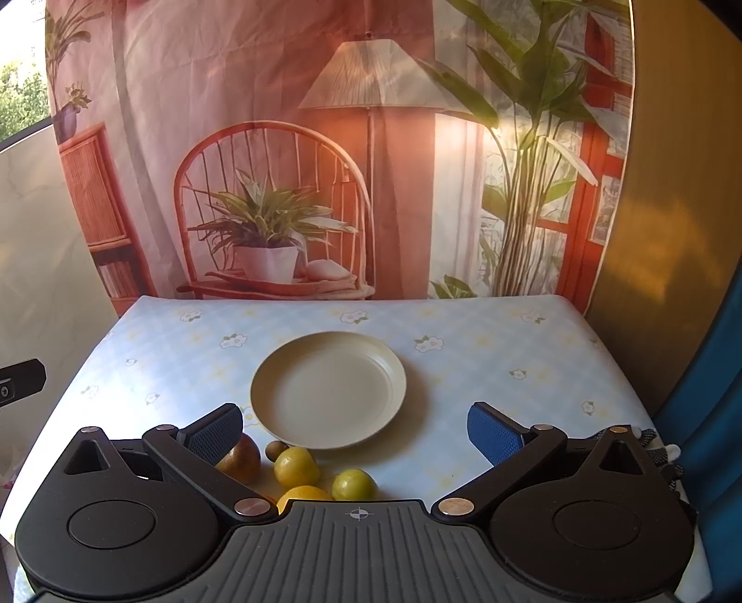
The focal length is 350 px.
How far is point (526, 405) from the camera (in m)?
0.400
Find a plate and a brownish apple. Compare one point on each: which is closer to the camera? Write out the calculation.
Plate: at (325, 390), depth: about 44.3 cm
Brownish apple: at (240, 463), depth: about 31.2 cm
Depths: 31.2 < 44.3
Closer to the camera: brownish apple
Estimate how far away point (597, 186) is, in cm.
50.4
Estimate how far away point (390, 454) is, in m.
0.368
